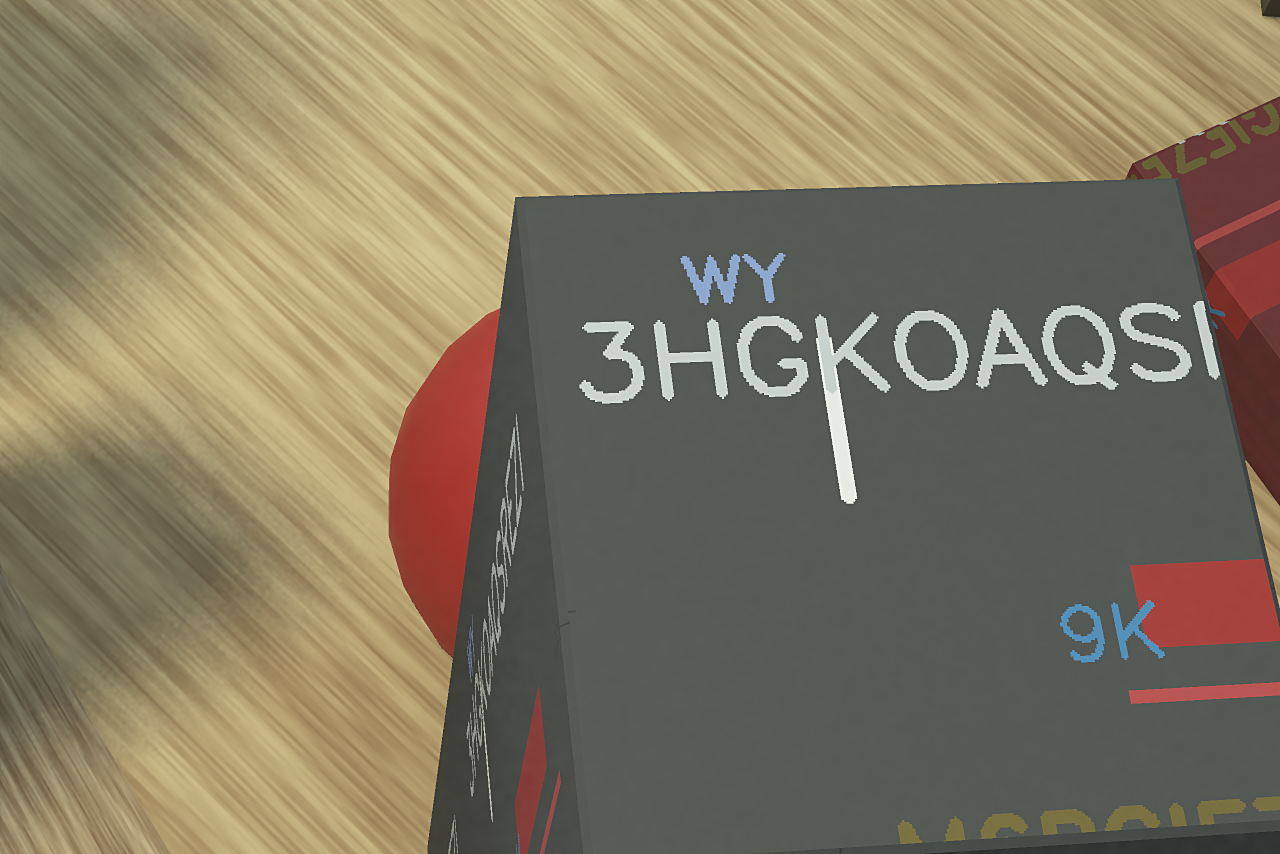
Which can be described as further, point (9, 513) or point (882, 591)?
point (9, 513)

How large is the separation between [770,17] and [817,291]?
26.6 centimetres

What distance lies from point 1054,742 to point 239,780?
0.22 metres

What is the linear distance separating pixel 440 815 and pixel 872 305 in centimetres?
16.4

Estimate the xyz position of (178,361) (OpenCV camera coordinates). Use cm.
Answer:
(-8.1, -1.1, 49.7)

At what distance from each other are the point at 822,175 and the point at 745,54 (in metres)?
0.03

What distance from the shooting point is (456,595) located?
43.4 cm

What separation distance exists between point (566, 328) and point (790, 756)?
0.05 metres

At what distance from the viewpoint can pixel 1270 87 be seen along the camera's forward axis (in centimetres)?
55.4

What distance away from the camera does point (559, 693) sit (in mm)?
272

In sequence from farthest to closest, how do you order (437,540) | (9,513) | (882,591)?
(9,513), (437,540), (882,591)

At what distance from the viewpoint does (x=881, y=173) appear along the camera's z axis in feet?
1.75

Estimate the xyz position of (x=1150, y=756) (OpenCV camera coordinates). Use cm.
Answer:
(4.8, 3.1, 27.0)

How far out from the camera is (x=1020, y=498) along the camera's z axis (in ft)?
0.92

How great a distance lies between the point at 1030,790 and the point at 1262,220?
10.04 inches

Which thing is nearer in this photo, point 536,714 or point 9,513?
point 536,714

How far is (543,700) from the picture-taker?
0.938 ft

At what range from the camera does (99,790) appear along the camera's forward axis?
0.46 meters

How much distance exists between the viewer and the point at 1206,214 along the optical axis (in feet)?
1.64

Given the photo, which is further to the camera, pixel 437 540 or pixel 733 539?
pixel 437 540

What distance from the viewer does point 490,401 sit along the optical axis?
327 millimetres

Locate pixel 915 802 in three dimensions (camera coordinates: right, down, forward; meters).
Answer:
(0.026, 0.035, 0.265)

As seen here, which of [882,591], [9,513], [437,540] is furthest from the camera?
[9,513]
